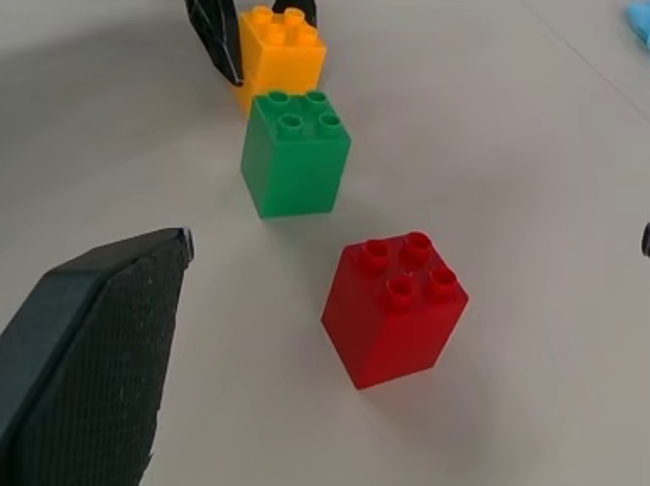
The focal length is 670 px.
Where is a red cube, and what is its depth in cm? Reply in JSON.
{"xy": [395, 304], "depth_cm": 19.9}
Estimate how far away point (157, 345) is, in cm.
8.7
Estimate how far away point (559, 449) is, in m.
0.22
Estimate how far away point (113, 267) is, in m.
0.08
